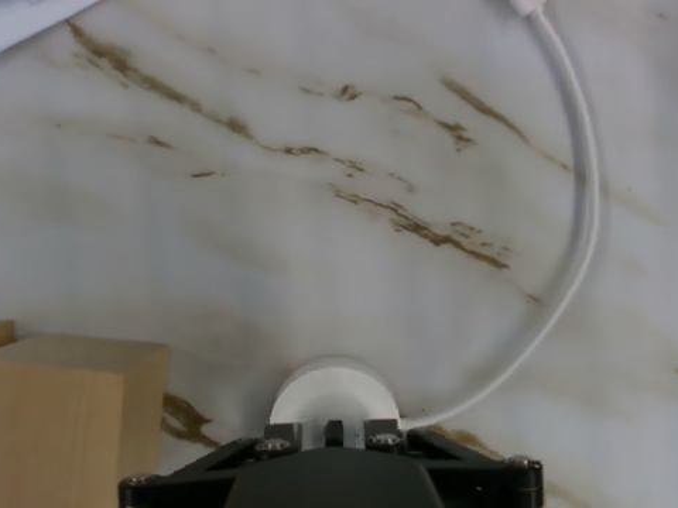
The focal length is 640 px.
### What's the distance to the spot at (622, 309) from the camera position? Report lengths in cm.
Close to 28.6 centimeters.

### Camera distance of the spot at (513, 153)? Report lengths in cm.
I'd estimate 28.1 centimeters.

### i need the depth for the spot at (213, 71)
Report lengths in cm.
About 28.0 centimeters.

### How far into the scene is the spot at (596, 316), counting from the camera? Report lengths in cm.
About 28.6 centimeters.

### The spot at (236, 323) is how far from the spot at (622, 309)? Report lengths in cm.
Roughly 17.3 centimeters.

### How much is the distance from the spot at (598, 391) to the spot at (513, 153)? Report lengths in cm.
roughly 11.4 centimeters

